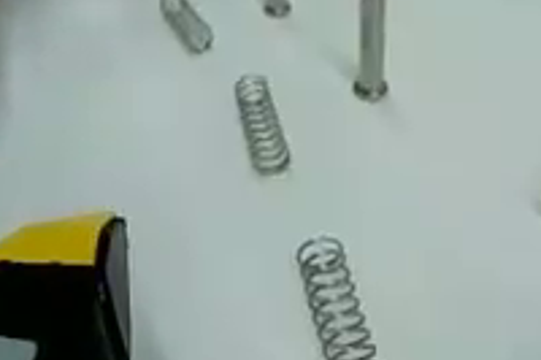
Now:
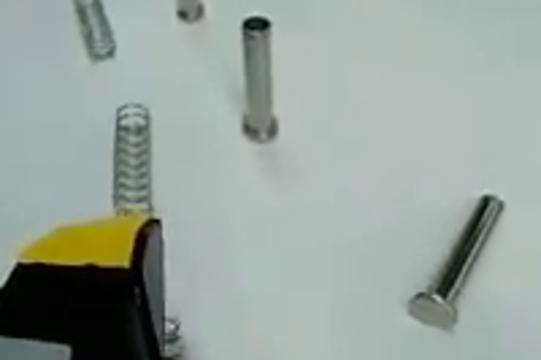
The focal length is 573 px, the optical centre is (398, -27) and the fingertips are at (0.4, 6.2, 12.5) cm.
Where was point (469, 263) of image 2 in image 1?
out of view
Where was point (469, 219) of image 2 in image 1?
out of view
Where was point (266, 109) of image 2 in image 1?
[377, 69]
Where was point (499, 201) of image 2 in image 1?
out of view
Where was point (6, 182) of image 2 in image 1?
[129, 159]
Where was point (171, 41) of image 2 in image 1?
[265, 33]
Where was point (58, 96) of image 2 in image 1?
[160, 87]
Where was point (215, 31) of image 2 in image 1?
[304, 22]
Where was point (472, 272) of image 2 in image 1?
out of view
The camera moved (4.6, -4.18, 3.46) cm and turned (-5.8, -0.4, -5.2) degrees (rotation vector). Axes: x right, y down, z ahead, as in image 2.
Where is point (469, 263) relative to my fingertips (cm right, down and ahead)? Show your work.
Match in image 1: out of view, so can't triangulate
Estimated depth ≈ 19.1 cm
Right of the camera ≈ 2.6 cm
Down from the camera ≈ 10.7 cm
Offset = (right, down, depth) - fingertips = (2.6, 10.7, 19.1) - (0.4, 6.2, 12.5) = (2.2, 4.5, 6.6) cm
Between the fingers? no
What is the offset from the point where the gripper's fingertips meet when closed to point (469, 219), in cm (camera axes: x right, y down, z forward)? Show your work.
Match in image 1: out of view, so can't triangulate
Estimated depth ≈ 21.0 cm
Right of the camera ≈ 2.8 cm
Down from the camera ≈ 9.7 cm
Offset = (right, down, depth) - fingertips = (2.8, 9.7, 21.0) - (0.4, 6.2, 12.5) = (2.4, 3.5, 8.5) cm
Between the fingers? no
